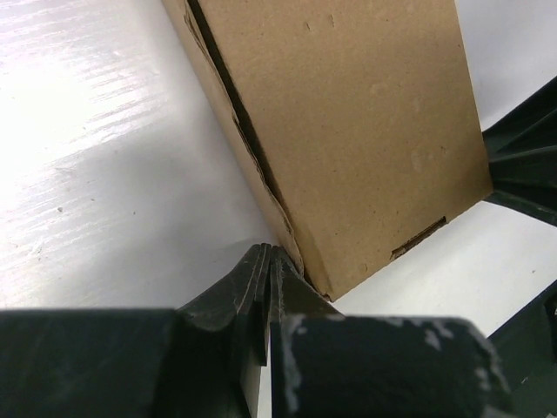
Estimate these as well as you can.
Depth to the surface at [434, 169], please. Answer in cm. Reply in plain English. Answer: From the lens, the surface at [434, 169] is about 13.2 cm away.
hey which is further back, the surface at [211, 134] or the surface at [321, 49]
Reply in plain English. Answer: Of the surface at [211, 134] and the surface at [321, 49], the more distant from the viewpoint is the surface at [211, 134].
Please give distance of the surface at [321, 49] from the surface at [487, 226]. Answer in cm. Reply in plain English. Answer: The real-world distance between the surface at [321, 49] and the surface at [487, 226] is approximately 19.6 cm.
